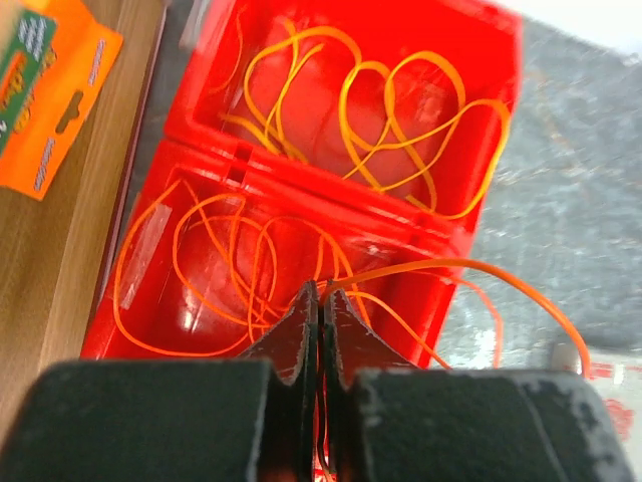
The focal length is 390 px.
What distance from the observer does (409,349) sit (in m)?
0.229

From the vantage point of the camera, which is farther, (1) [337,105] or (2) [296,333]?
(1) [337,105]

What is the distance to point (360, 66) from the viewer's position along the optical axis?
0.224 m

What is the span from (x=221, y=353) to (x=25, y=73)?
177 mm

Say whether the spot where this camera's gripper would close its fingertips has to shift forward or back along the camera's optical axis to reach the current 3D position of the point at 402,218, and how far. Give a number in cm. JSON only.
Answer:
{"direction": "forward", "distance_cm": 3.7}

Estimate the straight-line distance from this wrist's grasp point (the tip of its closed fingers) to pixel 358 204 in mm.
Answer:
52

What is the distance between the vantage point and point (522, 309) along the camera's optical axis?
289mm

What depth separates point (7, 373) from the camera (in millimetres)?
213

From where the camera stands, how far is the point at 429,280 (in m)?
0.232

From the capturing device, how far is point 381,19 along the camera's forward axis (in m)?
0.218

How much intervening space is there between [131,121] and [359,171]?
13.9 cm

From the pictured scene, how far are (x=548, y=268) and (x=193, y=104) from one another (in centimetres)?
26.8

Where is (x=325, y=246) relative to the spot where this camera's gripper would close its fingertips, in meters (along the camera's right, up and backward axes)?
(0.001, 0.016, -0.106)

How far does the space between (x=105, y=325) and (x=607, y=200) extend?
0.347m

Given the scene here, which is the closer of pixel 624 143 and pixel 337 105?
pixel 337 105

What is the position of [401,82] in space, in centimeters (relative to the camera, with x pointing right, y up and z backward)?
(4.9, 10.5, -26.0)

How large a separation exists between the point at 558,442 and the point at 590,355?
300 millimetres

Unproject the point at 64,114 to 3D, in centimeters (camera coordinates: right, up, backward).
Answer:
(-14.4, 6.9, -21.3)

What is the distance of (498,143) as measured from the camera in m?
0.224

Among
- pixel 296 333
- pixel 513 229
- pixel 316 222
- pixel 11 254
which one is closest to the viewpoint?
pixel 296 333

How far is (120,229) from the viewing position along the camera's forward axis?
23.0 cm

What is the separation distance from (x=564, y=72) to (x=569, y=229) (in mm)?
118

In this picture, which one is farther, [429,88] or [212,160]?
[429,88]

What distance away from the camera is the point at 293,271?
25.3 cm

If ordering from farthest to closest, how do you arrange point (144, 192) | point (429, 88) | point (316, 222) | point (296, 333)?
point (429, 88)
point (316, 222)
point (144, 192)
point (296, 333)

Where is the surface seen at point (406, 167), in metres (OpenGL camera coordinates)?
(0.054, 0.050, -0.265)

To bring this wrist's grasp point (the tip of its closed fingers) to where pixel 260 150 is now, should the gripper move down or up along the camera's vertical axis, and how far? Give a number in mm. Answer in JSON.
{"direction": "up", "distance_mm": 60}
